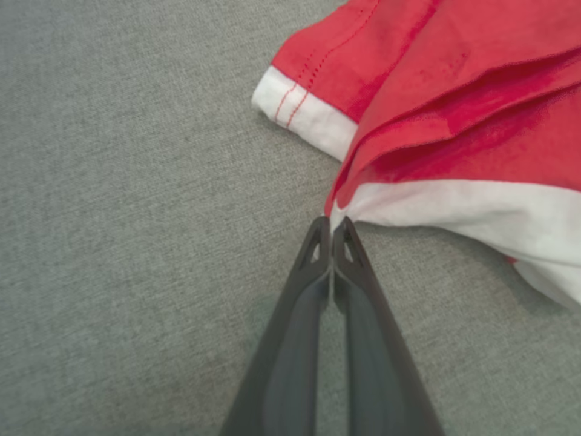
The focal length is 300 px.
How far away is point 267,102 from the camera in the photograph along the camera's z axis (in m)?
0.110

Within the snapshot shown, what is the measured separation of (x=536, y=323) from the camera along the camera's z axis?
103mm

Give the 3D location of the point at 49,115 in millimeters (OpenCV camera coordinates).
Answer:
(-102, -44, 131)

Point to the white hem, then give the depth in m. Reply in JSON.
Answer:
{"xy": [480, 218], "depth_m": 0.090}

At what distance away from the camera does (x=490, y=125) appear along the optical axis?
8.9 centimetres

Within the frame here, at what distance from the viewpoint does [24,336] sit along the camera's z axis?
0.110 metres

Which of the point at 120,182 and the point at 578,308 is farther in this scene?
the point at 120,182

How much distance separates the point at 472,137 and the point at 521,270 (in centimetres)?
5.3

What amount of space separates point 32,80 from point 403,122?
0.163 m

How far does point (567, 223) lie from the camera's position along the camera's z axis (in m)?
0.080

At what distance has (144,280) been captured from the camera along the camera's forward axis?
112mm

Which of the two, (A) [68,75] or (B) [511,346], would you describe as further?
(A) [68,75]

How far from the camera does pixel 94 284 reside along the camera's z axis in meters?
0.113

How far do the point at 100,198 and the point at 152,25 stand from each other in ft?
0.284

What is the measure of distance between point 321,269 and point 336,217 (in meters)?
0.029

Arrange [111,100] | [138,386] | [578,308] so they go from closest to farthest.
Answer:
1. [578,308]
2. [138,386]
3. [111,100]

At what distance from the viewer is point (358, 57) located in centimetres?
10.4

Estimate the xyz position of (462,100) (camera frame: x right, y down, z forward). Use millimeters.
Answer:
(54, -38, 87)
